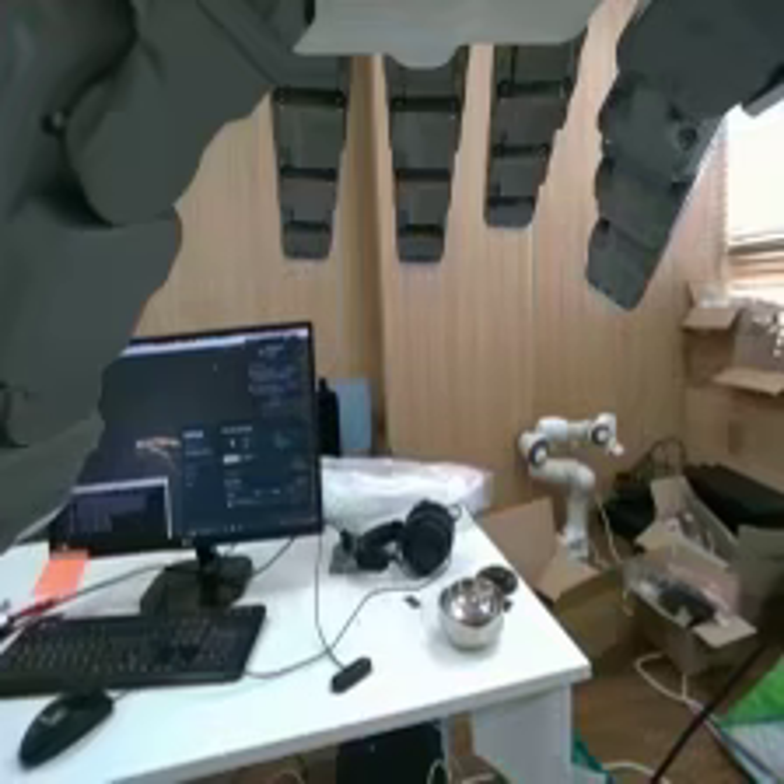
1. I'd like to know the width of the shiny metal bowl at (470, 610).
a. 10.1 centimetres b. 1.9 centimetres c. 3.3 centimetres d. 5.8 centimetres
a
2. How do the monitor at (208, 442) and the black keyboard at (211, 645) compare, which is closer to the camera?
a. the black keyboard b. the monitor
a
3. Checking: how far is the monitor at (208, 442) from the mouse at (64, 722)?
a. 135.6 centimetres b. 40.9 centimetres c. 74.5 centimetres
b
